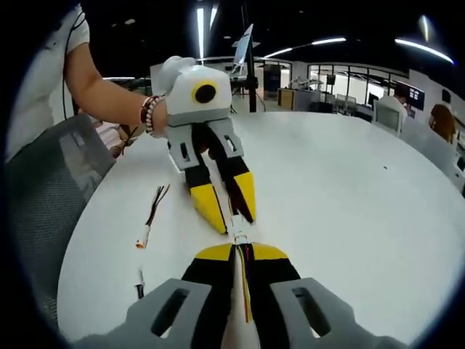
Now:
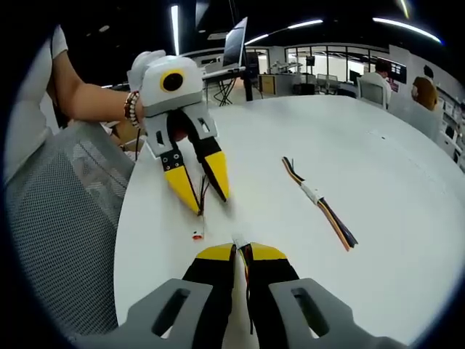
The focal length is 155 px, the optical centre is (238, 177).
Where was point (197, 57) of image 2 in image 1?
[220, 63]
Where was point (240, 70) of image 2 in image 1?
[240, 79]
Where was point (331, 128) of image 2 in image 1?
[322, 150]
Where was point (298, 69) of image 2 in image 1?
[318, 87]
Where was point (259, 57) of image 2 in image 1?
[282, 70]
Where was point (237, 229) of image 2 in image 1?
[146, 247]
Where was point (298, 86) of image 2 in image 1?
[316, 104]
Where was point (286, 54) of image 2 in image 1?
[309, 71]
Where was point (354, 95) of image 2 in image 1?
[370, 119]
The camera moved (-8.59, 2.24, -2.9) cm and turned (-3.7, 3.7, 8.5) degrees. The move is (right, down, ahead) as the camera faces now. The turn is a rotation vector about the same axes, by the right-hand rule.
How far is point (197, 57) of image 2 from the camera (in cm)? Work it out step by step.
In image 1: (220, 63)
Lens distortion: too large to triangulate
Depth ≈ 465.5 cm
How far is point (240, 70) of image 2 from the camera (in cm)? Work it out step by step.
In image 1: (240, 79)
Lens distortion: too large to triangulate
Depth ≈ 49.1 cm
